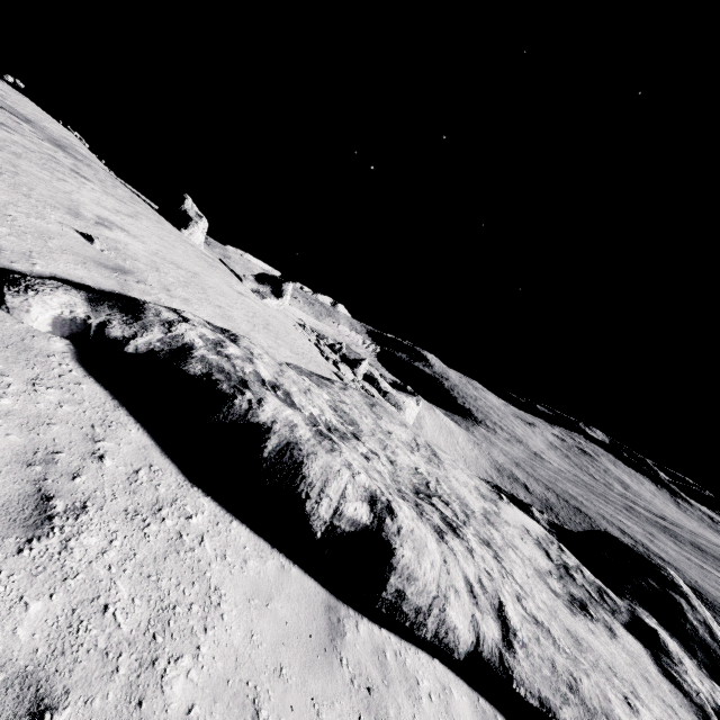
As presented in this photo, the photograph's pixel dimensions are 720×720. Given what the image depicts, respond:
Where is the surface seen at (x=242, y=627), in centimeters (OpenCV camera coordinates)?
(-107, 243, 328)

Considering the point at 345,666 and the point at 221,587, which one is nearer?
the point at 221,587

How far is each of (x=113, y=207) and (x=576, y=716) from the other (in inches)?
702

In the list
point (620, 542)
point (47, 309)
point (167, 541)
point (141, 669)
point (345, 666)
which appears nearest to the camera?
point (141, 669)

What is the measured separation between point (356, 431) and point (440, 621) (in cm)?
534

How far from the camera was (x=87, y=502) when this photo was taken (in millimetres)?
3221

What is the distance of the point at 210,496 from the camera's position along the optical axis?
4.38 m

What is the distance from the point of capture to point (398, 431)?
1274 cm

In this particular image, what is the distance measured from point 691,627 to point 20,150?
2503 cm

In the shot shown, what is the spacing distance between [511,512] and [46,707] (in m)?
13.2

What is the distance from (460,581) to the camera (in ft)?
18.5

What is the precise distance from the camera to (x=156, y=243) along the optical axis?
522 inches

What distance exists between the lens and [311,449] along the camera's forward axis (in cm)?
523

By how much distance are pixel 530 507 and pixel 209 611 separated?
15.4m

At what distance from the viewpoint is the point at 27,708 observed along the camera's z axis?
6.61 feet

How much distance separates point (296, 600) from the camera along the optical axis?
400 cm

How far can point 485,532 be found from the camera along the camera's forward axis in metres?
9.47

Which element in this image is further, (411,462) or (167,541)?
(411,462)

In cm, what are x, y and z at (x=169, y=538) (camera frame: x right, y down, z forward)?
(-186, 174, 350)

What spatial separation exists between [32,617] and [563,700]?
6929 millimetres

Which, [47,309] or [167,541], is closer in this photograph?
[167,541]

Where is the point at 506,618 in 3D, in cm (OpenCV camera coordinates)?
(241, 423, 590)

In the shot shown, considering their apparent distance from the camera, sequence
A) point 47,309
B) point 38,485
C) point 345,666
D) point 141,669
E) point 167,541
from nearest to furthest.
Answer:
1. point 141,669
2. point 38,485
3. point 167,541
4. point 345,666
5. point 47,309
